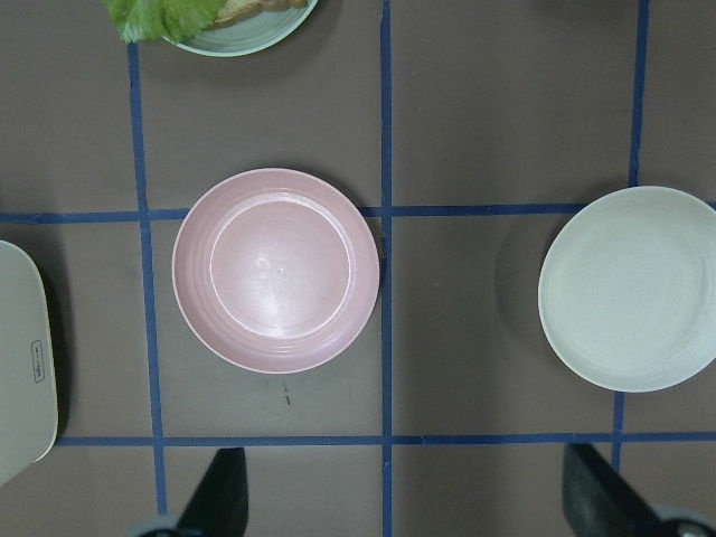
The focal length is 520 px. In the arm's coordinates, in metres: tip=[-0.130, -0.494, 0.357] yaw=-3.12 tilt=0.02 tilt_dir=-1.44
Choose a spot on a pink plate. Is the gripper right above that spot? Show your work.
Pink plate: pixel (276, 271)
Going straight down, the gripper lands at: (377, 296)
Error right in the image ≈ -0.101 m
Error up in the image ≈ 0.026 m
Image right, in the arm's axes = (cos(yaw), sin(yaw)) = (cos(-3.12), sin(-3.12)) = (-1.000, -0.022)
Image up, in the arm's axes = (-sin(yaw), cos(yaw)) = (0.022, -1.000)
Move = error right × image right + error up × image up = -0.101 × (-1.000, -0.022) + 0.026 × (0.022, -1.000) = (0.102, -0.024) m
Target = tip + move = (-0.130, -0.494) + (0.102, -0.024) = (-0.028, -0.518) m
Length of the move = √(0.102² + (-0.024)²) = 0.105 m
Lined up (within 0.02 m)? 0.105 ≥ 0.02, so no
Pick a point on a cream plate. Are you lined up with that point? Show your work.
Cream plate: pixel (632, 286)
Going straight down, the gripper lands at: (377, 296)
Error right in the image ≈ 0.255 m
Error up in the image ≈ 0.004 m
Image right, in the arm's axes = (cos(yaw), sin(yaw)) = (cos(-3.12), sin(-3.12)) = (-1.000, -0.022)
Image up, in the arm's axes = (-sin(yaw), cos(yaw)) = (0.022, -1.000)
Move = error right × image right + error up × image up = 0.255 × (-1.000, -0.022) + 0.004 × (0.022, -1.000) = (-0.255, -0.010) m
Target = tip + move = (-0.130, -0.494) + (-0.255, -0.010) = (-0.385, -0.504) m
Length of the move = √((-0.255)² + (-0.010)²) = 0.255 m
Lined up (within 0.02 m)? 0.255 ≥ 0.02, so no
